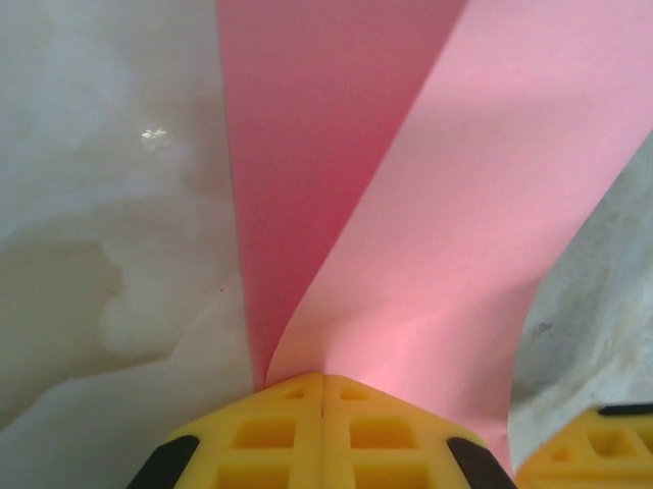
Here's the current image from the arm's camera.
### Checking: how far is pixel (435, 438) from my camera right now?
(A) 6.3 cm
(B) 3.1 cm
A

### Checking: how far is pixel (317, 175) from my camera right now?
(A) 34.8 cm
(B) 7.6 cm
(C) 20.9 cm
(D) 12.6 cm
B

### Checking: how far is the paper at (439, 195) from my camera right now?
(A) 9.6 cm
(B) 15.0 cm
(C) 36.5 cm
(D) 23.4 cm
A

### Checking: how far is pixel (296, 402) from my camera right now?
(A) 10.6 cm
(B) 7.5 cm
B

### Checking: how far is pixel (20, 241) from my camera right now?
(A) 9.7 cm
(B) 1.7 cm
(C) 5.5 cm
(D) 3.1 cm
C

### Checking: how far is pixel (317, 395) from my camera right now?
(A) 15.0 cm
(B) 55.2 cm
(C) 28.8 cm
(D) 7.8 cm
D

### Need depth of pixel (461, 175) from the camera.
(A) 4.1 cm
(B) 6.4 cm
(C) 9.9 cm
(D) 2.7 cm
C

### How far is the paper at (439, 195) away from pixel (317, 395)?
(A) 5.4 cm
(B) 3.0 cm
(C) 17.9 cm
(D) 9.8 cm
A

